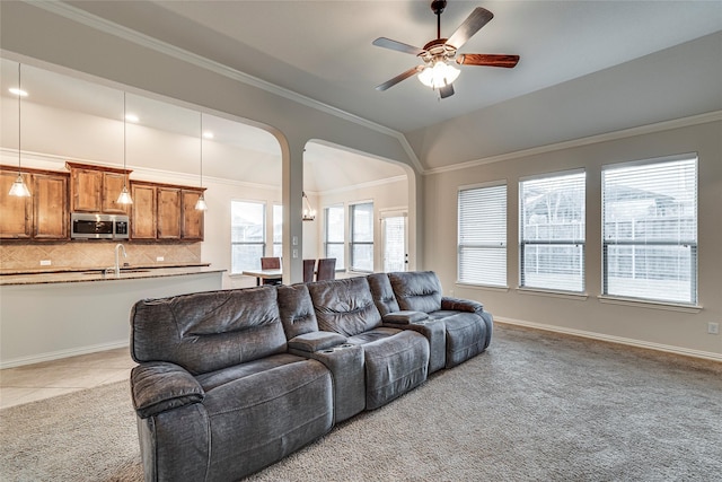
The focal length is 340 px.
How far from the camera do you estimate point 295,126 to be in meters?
4.31

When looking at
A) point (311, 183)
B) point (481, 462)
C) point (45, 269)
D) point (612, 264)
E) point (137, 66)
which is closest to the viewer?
point (481, 462)

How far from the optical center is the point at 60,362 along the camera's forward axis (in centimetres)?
372

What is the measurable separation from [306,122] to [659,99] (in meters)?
4.18

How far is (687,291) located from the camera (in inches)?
156

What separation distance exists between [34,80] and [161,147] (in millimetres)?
2036

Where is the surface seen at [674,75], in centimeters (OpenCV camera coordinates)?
(331, -175, 355)

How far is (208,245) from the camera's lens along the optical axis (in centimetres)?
717

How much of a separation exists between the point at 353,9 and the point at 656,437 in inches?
153

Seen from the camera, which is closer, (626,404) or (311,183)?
(626,404)

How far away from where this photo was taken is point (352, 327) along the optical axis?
10.6ft

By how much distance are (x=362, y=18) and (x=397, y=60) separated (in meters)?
0.75

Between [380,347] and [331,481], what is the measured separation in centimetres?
106

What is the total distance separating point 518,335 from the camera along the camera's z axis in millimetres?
4734

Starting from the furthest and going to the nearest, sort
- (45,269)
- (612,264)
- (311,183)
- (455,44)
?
(311,183), (45,269), (612,264), (455,44)

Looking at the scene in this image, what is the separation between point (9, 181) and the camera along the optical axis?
5012 mm

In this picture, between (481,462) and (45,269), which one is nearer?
(481,462)

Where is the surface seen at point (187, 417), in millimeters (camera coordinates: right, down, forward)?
(-864, 878, 1672)

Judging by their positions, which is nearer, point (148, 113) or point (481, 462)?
point (481, 462)

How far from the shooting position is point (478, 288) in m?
5.86

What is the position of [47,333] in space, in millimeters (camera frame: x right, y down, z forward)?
(-3516, 1039, 3766)

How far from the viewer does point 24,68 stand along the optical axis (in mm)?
3838

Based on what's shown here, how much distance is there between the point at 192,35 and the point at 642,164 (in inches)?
209
